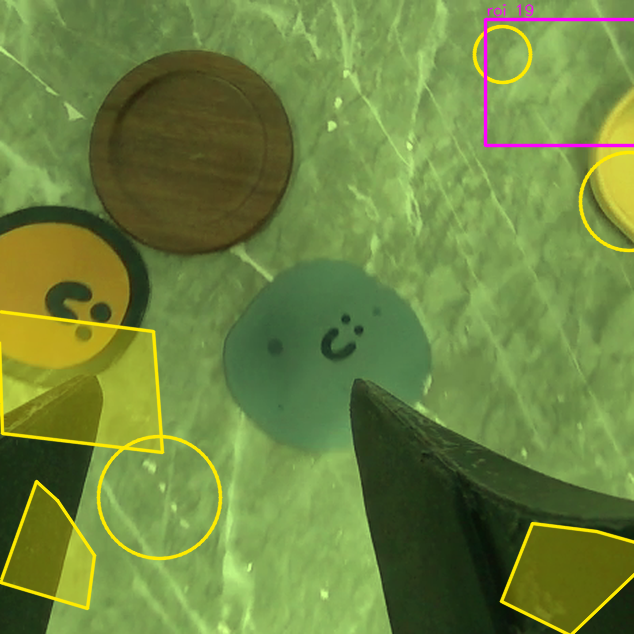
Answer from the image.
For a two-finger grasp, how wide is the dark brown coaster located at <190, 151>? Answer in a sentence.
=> Width-wise, the dark brown coaster located at <190, 151> comes in at 9.0 cm.
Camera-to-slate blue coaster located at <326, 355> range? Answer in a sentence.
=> The slate blue coaster located at <326, 355> has a depth from the camera of 23.7 cm.
